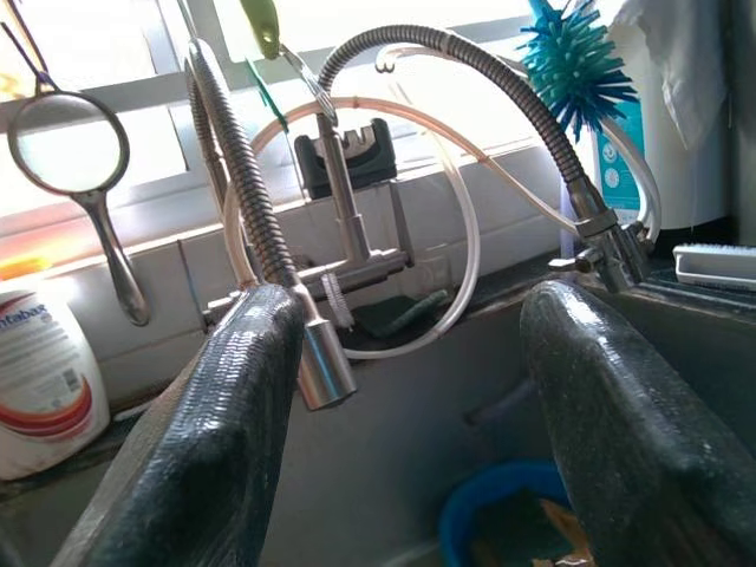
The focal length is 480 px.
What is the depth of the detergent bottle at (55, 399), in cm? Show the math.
Real span ≈ 12.5 cm
Endpoints: (55, 291), (55, 464)
Apparent span = 464 − 291 = 173 px
Depth = focal length × real span ÷ apparent span = 480 × 12.5 ÷ 173 = 34.7 cm
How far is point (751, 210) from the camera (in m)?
0.38
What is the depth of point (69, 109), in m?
0.36
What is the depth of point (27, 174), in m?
0.36
